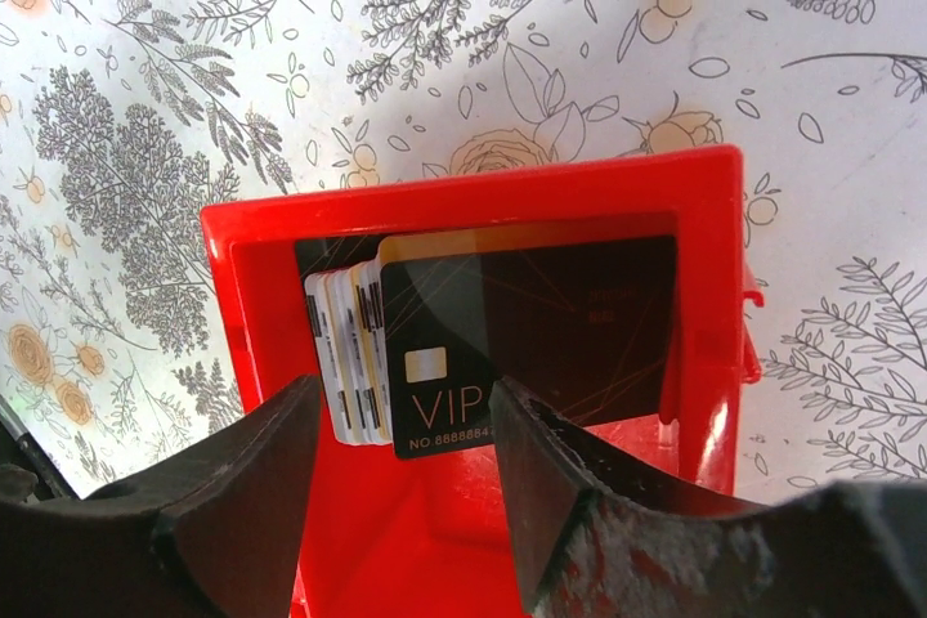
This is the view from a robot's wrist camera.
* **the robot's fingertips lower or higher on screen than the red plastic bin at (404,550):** higher
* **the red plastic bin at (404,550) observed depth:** 225 mm
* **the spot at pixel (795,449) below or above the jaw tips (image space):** below
